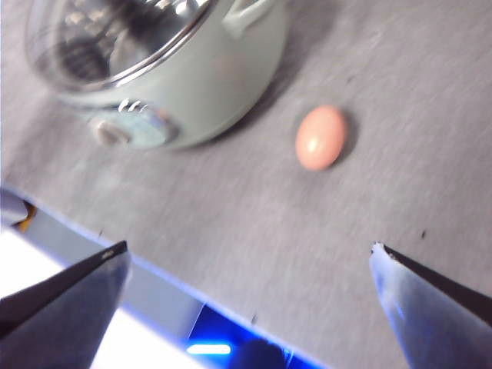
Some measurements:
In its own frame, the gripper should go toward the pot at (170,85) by 7 cm left and 4 cm up.
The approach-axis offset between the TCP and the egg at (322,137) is 18 cm.
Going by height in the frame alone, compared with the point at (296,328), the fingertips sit higher.
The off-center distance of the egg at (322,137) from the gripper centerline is 6 cm right.
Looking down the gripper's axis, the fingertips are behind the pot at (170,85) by 18 cm.
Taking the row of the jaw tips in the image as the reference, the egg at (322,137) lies above it.
